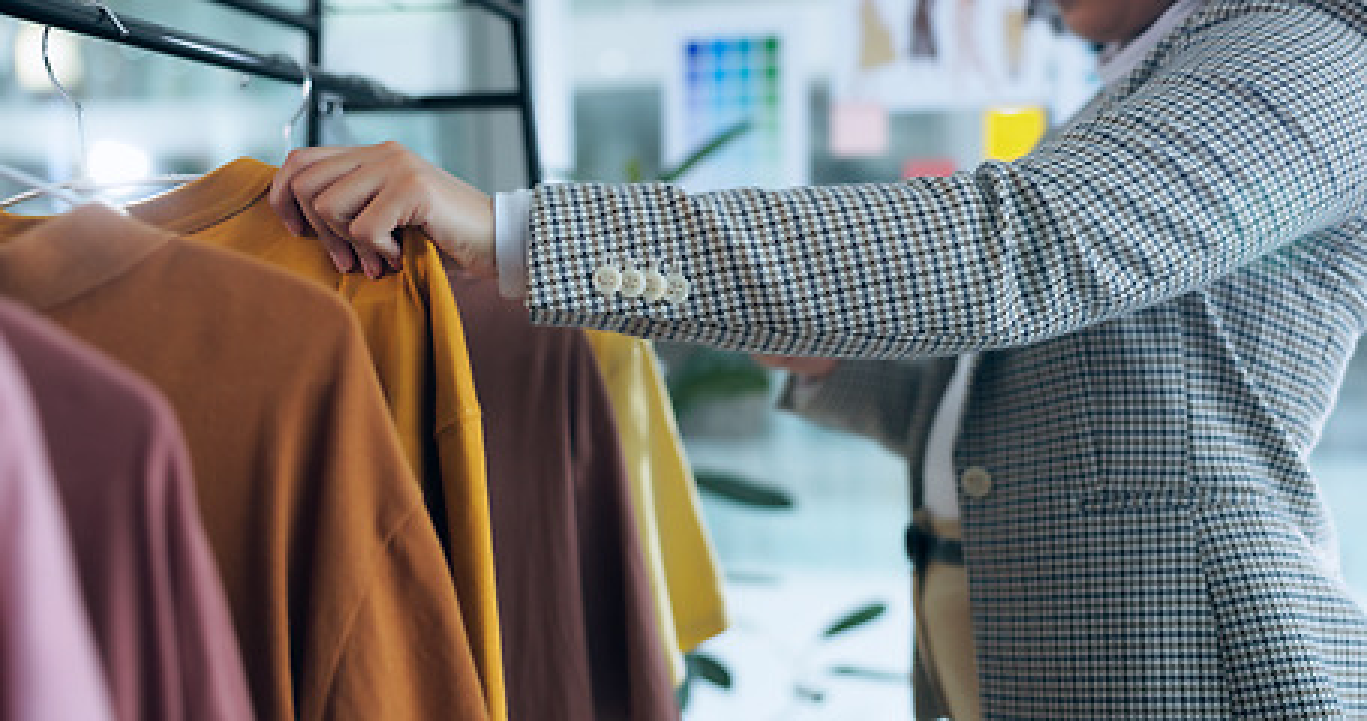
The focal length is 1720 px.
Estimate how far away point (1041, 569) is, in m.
1.379
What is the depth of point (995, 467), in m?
1.427
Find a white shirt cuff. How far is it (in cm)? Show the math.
Location: (512, 241)
Edges: (509, 298), (515, 190)
Span in pixels = sqrt((515 - 509)**2 + (298 - 190)**2) = 108 px
True span ~ 7.0 cm
Distance from the camera = focal length * true span / span in pixels = 1720 * 7.0 / 108 = 111.5 cm
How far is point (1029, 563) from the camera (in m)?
1.388
